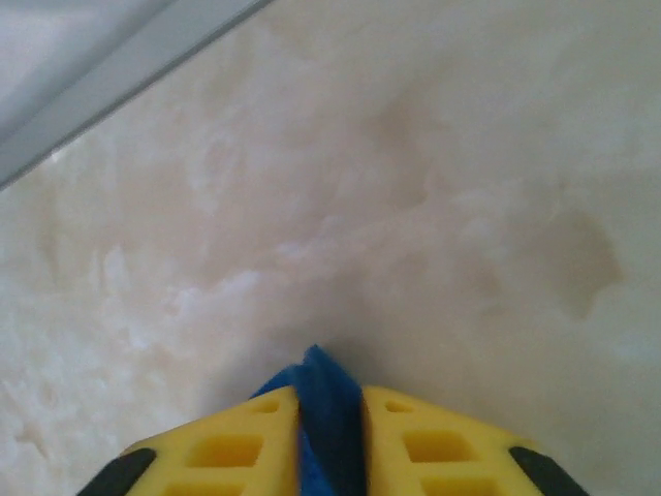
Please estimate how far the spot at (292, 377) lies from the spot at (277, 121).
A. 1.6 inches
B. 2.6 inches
B.
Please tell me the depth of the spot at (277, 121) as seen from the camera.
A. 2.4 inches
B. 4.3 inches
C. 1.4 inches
B.
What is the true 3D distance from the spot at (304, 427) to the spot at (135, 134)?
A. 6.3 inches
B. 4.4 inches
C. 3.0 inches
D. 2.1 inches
B.
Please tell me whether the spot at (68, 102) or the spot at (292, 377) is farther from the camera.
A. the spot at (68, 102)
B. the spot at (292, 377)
A.
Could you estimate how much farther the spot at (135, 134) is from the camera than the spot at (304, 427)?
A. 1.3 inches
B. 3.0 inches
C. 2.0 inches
C.
